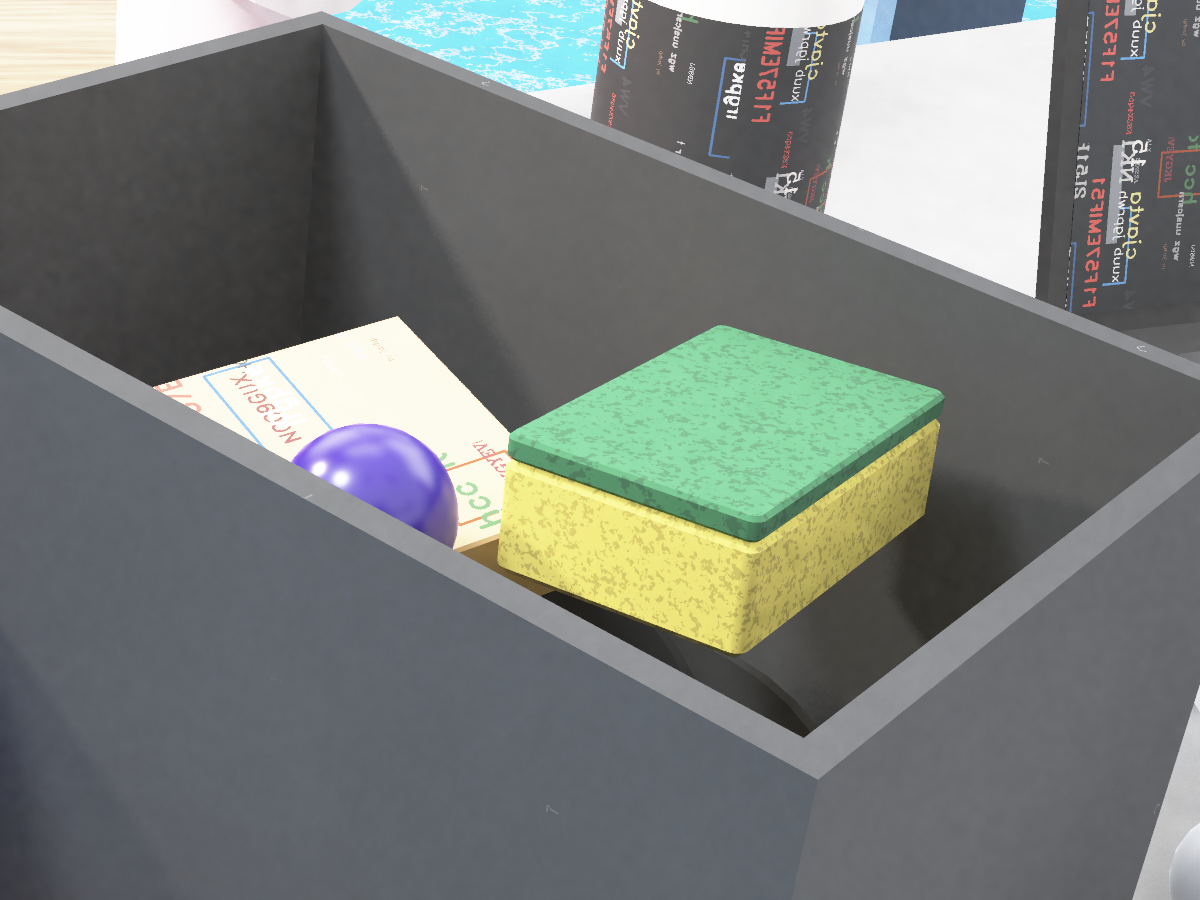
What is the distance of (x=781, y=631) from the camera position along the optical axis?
2.020 feet

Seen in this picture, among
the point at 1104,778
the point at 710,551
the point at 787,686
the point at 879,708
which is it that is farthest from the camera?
the point at 787,686

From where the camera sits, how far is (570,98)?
1.10 m

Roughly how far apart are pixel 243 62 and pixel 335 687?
0.25m

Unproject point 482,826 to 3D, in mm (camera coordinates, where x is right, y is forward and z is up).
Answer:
(-22, 420, -70)

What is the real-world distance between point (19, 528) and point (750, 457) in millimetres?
156

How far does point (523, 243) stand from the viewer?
627 mm

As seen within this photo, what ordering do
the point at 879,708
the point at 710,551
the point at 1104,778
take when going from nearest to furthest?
the point at 879,708 → the point at 710,551 → the point at 1104,778

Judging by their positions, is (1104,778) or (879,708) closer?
(879,708)

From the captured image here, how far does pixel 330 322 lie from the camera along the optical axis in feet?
2.25

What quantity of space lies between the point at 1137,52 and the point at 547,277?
35.8 centimetres

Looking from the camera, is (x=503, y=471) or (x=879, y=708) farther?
(x=503, y=471)

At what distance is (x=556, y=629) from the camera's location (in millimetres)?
394

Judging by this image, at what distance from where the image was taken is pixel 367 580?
0.42m

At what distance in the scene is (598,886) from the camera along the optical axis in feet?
1.33

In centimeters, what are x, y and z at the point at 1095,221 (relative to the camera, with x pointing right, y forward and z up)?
(19.6, 89.6, 9.0)

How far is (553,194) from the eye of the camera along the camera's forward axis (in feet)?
2.02

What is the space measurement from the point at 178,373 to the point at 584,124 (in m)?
0.14

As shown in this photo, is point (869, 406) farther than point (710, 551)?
Yes

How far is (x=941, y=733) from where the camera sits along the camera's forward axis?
407mm

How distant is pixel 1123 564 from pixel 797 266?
0.15m

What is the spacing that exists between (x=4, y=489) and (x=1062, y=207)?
1.709 feet

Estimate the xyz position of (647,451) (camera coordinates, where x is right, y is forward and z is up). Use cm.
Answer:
(1.0, 48.5, 0.0)
